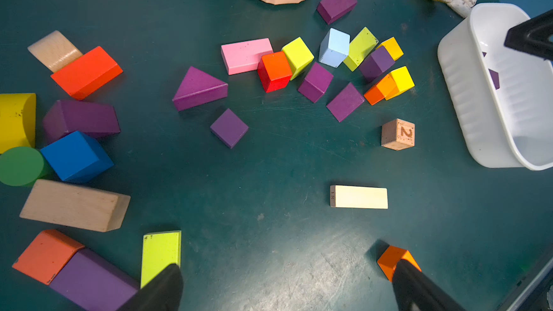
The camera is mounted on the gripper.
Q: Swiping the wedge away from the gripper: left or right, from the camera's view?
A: left
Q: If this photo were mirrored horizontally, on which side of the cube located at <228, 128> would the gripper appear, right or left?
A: left
